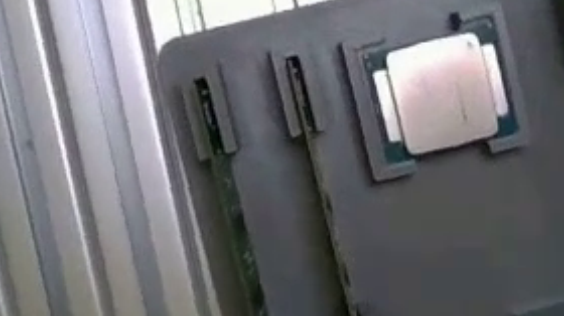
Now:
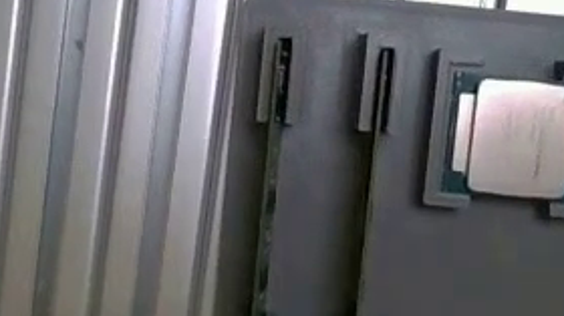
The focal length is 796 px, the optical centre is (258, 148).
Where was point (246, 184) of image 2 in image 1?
[216, 217]
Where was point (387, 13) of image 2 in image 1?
[285, 24]
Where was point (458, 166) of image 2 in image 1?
[394, 137]
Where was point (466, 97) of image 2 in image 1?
[379, 74]
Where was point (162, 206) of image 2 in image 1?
[149, 262]
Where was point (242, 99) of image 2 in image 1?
[185, 144]
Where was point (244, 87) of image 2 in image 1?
[184, 132]
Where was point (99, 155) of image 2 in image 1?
[79, 236]
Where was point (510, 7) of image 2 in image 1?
out of view
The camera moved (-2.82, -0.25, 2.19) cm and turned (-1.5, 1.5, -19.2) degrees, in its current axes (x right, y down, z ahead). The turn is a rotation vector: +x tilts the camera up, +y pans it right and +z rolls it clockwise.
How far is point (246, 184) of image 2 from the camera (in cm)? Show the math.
In image 1: (216, 217)
Lens distortion: small
With the camera's turn undone = (216, 217) rotated by (1.5, -1.5, 19.2) degrees = (179, 175)
Disparity in x = 179 - 246 = -67 px
Pixels from centre = 179 - 258 = -79 px
Depth = (focal length * move right - pixels from centre * move ahead) / disparity = (796 * (-2.82) - (-79) * 2.19) / (-67) = (-2244.72 - (-173.01)) / (-67) = -2071.71 / (-67) = 30.9 cm
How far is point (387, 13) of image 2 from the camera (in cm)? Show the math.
In image 1: (285, 24)
Lens distortion: small
With the camera's turn undone = (285, 24) rotated by (1.5, -1.5, 19.2) degrees = (307, 16)
Disparity in x = 307 - 387 = -80 px
Pixels from centre = 307 - 258 = 49 px
Depth = (focal length * move right - pixels from centre * move ahead) / disparity = (796 * (-2.82) - 49 * 2.19) / (-80) = (-2244.72 - 107.31) / (-80) = -2352.03 / (-80) = 29.4 cm
